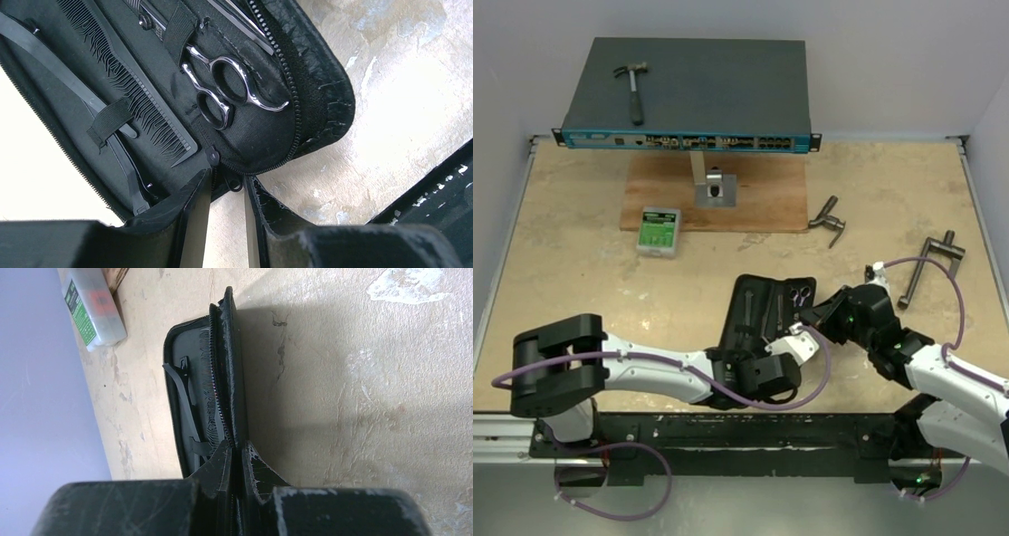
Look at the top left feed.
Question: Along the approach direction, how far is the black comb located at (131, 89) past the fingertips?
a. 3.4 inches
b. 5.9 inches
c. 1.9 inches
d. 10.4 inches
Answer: c. 1.9 inches

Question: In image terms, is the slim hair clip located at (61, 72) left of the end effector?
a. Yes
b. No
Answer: a. Yes

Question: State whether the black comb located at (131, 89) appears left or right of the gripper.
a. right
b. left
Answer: b. left

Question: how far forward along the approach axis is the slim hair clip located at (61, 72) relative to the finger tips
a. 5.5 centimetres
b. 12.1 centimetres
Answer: a. 5.5 centimetres

